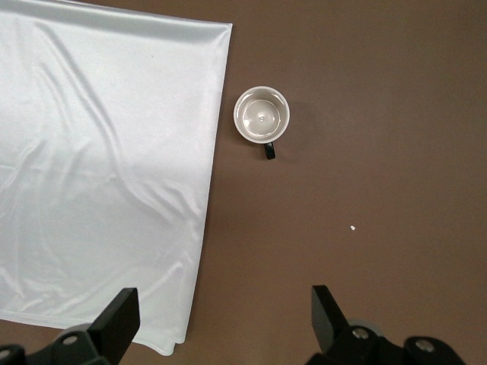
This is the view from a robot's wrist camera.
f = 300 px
### How far should you strafe to line up with the black handle at (269, 147)?
6.2 centimetres right, approximately.

### How far away from the viewer does the black handle at (269, 147) sit?
The black handle at (269, 147) sits about 57.0 centimetres away.

